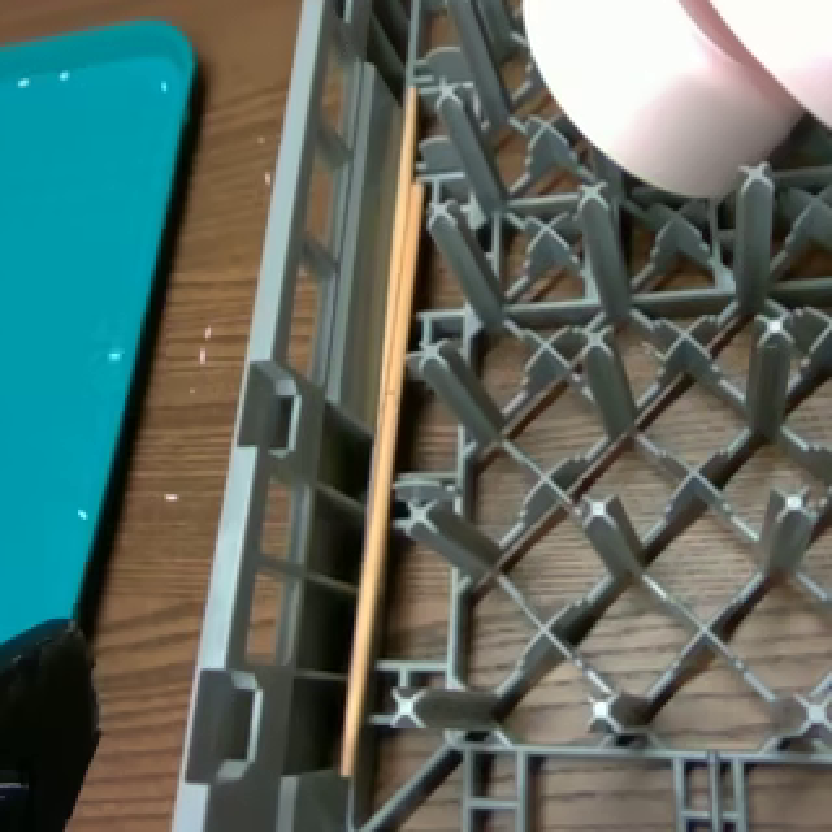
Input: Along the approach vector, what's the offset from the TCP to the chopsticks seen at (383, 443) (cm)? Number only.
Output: 21.8
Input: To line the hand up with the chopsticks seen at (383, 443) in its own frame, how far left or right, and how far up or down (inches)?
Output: 1.7 left, 3.8 down
